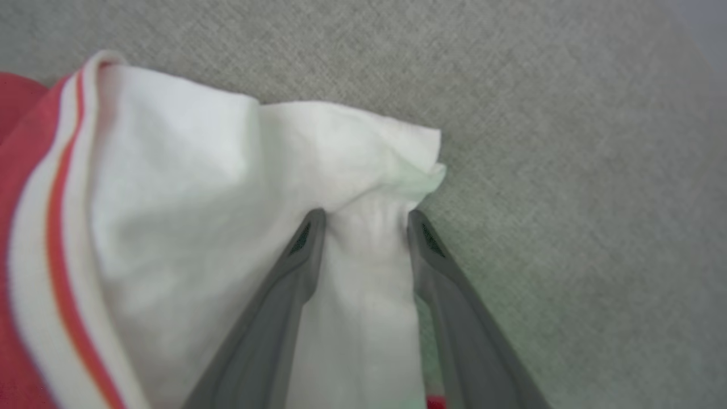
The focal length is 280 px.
- What depth would a depth sensor at the camera report for point [544, 121]?
1) 9.0 cm
2) 6.4 cm
- 1
- Distance of point [652, 157] relative to point [656, 380]?
1) 4.3 cm
2) 6.3 cm
3) 13.7 cm
4) 9.3 cm
- 4
- In this picture, how far from the camera is point [543, 364]?
1) 9.7 cm
2) 28.7 cm
3) 16.7 cm
- 1
- i need the depth for point [542, 319]
1) 4.2 cm
2) 9.4 cm
3) 6.3 cm
- 2
- Where along the depth axis is point [581, 233], counting from the camera?
1) 15.4 cm
2) 9.1 cm
- 2
- From the camera, how far is point [656, 380]?
1) 10.5 cm
2) 43.5 cm
3) 21.4 cm
4) 88.4 cm
- 1
- Does point [652, 157] sit beyond the 6 cm mark from the camera?
1) No
2) Yes
- 2
- what depth is point [487, 241] at
1) 28.5 cm
2) 16.2 cm
3) 9.3 cm
- 3
